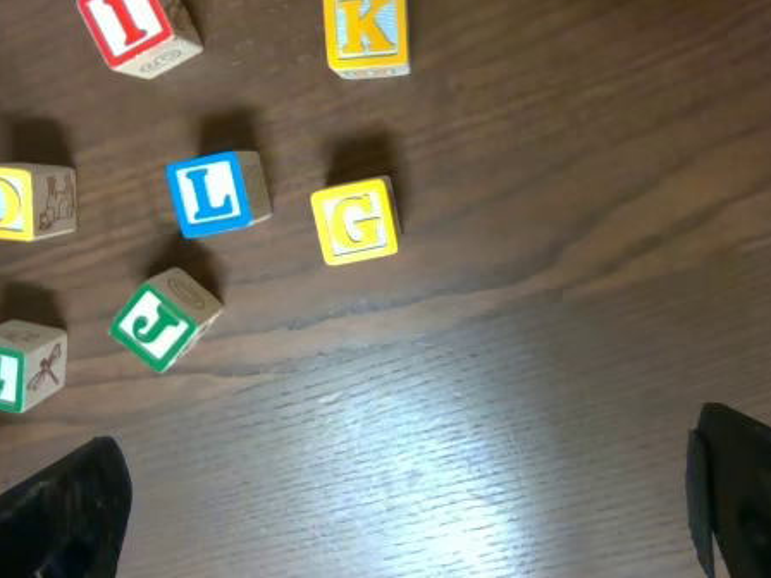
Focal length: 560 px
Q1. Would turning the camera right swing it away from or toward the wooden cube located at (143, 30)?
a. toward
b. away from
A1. b

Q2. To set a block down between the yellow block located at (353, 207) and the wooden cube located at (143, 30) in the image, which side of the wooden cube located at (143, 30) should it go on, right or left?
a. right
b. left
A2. a

